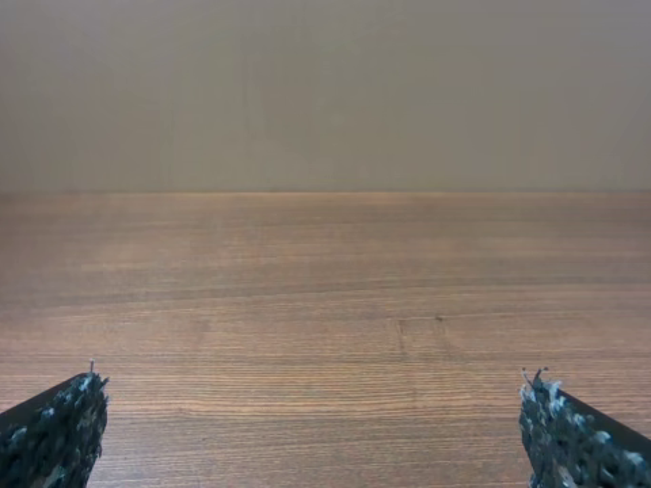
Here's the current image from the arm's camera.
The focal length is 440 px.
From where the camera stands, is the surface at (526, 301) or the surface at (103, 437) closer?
The surface at (103, 437).
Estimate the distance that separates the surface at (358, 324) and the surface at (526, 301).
Approx. 16.3 cm.
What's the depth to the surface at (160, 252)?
Approx. 47.9 cm.
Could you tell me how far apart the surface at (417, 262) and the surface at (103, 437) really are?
Approx. 32.3 cm.
